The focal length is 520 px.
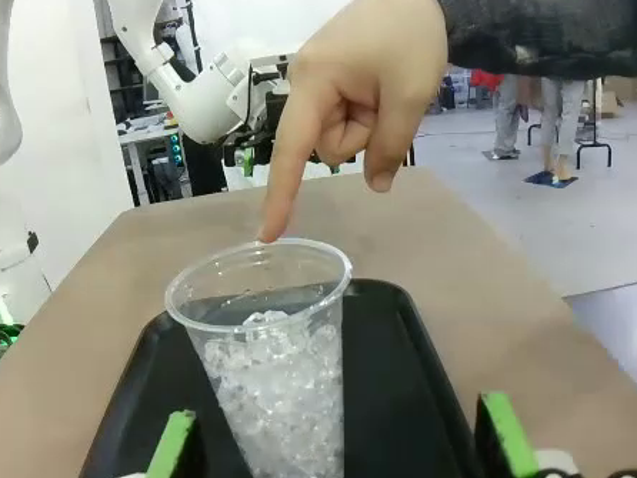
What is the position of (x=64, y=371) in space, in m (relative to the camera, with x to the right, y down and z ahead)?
(-0.250, 0.131, 0.451)

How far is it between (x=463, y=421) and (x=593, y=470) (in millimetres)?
98

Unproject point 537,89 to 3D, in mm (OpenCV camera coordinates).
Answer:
(1738, -1187, 3679)

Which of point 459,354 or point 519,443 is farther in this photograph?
point 459,354

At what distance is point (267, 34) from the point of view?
2146 mm

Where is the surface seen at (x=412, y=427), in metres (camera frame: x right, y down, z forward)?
(0.068, 0.134, 0.344)

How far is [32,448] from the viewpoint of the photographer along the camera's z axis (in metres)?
0.35

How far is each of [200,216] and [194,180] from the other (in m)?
1.51

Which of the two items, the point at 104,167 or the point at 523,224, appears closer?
the point at 104,167

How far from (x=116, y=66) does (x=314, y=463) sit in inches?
232.10

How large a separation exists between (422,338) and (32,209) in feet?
5.55

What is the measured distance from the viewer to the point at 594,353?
387mm

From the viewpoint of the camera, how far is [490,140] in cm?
484.8

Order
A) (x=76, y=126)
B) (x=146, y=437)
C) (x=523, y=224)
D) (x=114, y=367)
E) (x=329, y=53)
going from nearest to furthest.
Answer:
(x=329, y=53), (x=146, y=437), (x=114, y=367), (x=76, y=126), (x=523, y=224)

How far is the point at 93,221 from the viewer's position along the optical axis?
172.0 centimetres

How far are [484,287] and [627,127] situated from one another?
19.774 feet

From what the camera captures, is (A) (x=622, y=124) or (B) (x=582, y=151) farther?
(A) (x=622, y=124)

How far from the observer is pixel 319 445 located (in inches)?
10.46

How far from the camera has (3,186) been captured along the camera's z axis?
2.360 feet

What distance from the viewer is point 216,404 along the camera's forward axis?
38.9 centimetres

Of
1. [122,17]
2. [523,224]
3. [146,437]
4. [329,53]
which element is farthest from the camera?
[523,224]

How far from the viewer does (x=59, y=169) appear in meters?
1.64

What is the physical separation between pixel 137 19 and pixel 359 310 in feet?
1.67
